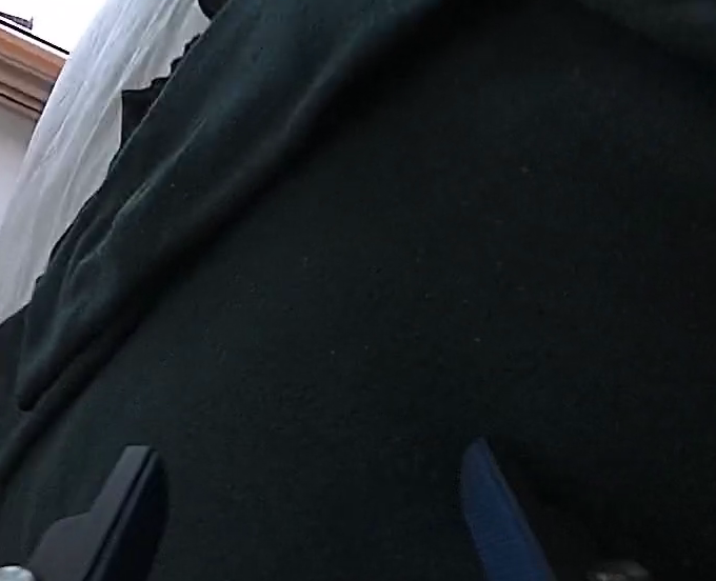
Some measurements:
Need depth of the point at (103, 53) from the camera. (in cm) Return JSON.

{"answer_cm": 95.7}

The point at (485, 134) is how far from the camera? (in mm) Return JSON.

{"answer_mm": 157}

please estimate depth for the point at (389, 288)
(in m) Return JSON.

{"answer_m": 0.164}

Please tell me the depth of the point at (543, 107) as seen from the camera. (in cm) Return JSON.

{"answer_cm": 14.4}

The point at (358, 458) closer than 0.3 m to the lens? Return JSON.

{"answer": true}

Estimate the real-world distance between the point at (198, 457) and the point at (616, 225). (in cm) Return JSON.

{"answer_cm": 14.6}

